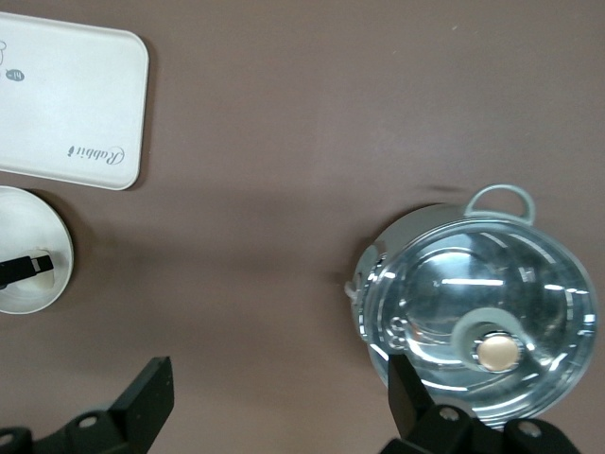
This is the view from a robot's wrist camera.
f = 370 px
Teleop check — nudging the hand 90 mm forward, would it still be short of the pot lid at (482, 326)?
yes
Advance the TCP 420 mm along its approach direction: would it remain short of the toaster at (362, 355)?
I can't tell, because I don't see any toaster.
